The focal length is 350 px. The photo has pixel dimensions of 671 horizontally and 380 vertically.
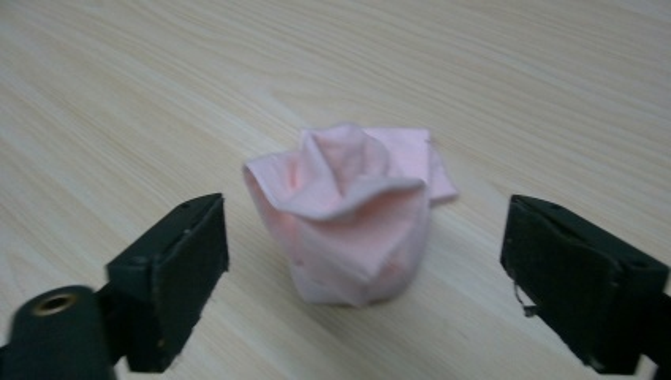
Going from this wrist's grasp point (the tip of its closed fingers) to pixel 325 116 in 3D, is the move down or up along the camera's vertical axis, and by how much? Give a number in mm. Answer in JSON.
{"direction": "up", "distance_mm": 56}

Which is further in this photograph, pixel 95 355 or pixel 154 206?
pixel 154 206

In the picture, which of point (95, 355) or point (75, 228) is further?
point (75, 228)

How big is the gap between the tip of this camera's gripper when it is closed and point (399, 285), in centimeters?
7.3

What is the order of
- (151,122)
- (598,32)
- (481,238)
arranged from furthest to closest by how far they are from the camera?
(598,32)
(151,122)
(481,238)

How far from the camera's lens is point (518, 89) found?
242 mm

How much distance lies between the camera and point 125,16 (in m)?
0.297

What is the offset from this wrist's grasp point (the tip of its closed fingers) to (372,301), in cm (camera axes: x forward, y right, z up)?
(6.0, 1.0, -5.0)

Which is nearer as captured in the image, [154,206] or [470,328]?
[470,328]

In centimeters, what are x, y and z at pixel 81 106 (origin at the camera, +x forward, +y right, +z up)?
(24.5, -18.2, 5.9)

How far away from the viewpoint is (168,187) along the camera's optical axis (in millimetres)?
209

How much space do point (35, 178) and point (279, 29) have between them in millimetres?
201

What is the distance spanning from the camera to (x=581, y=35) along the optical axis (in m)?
0.269

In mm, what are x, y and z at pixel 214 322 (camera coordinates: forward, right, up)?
(170, -60, -66)

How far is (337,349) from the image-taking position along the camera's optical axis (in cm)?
16.3

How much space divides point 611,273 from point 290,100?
0.212 metres

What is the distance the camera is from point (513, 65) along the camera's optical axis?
0.254 m

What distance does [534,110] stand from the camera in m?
0.232

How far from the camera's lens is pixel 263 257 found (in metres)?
0.186

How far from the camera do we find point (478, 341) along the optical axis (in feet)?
0.533

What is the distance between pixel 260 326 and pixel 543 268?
13.3 centimetres

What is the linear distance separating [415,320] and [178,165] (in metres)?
0.167

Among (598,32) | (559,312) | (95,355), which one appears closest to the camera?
(95,355)

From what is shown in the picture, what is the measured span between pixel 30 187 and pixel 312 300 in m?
0.191

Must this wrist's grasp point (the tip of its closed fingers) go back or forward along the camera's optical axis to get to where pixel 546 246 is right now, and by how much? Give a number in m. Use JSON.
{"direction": "back", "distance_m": 0.035}

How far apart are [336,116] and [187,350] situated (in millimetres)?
162

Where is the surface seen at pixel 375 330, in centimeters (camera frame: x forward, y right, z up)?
(16.6, 2.0, -6.8)
